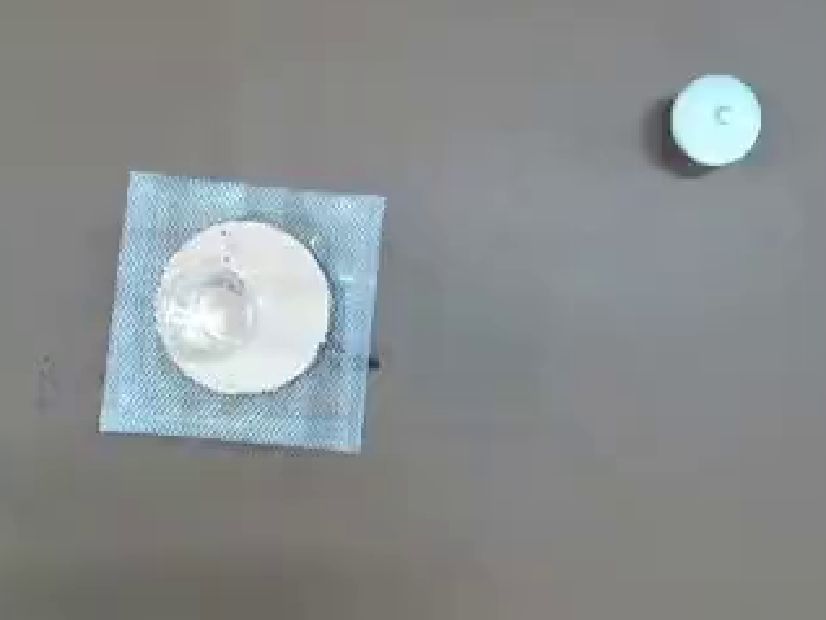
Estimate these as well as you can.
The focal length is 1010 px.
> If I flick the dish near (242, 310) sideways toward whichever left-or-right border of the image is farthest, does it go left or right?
right
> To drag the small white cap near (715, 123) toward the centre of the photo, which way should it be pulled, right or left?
left
